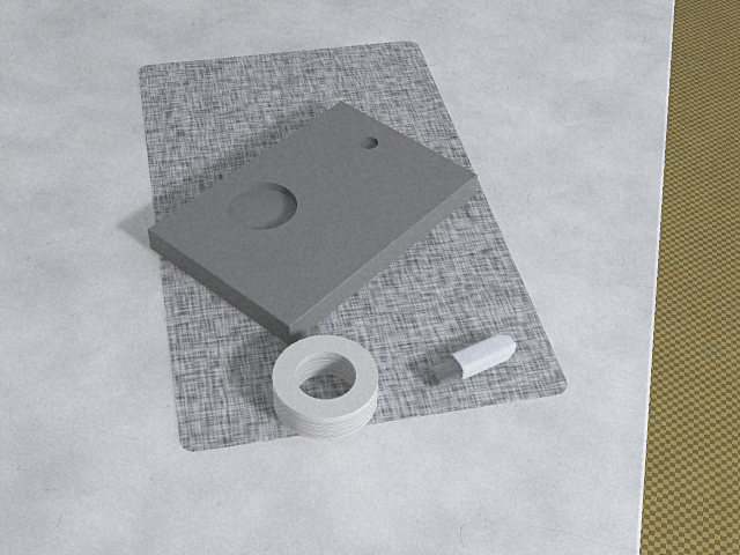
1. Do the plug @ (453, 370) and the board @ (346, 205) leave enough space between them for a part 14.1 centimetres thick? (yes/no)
No
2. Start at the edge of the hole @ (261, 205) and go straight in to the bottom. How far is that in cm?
0.6
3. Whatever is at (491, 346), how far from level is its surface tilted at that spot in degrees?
1
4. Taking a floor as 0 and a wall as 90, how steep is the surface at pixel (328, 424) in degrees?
90
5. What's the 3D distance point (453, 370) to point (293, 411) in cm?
9.2
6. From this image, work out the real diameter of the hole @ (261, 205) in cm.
4.4
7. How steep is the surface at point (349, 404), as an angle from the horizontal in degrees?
0
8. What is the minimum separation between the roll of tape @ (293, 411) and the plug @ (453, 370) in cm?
2.9
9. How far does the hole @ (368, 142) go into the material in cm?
0.4
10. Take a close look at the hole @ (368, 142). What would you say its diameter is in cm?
1.3
